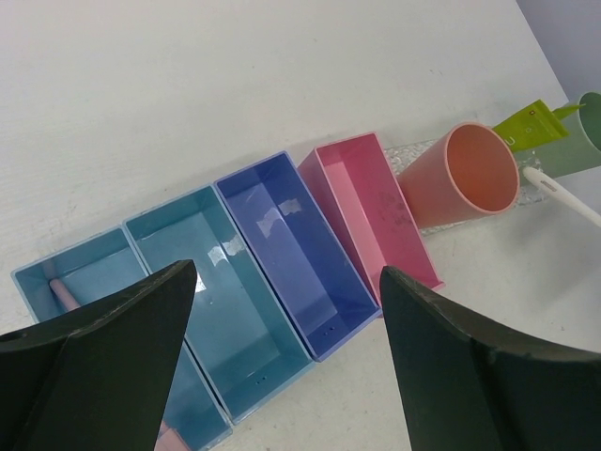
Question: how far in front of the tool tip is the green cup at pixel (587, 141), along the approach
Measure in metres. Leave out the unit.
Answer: 0.247

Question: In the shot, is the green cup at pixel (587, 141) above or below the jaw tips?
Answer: above

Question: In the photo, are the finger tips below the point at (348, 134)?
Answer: yes

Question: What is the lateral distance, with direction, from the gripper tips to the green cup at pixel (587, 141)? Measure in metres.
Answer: right 0.314

